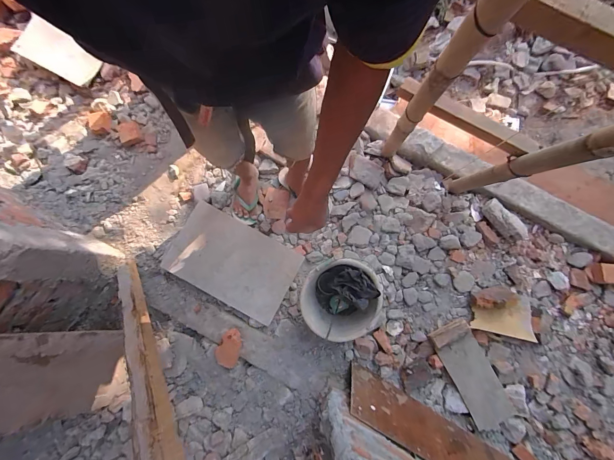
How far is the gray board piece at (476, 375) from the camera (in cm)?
112.9
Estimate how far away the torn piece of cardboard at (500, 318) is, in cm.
117.8
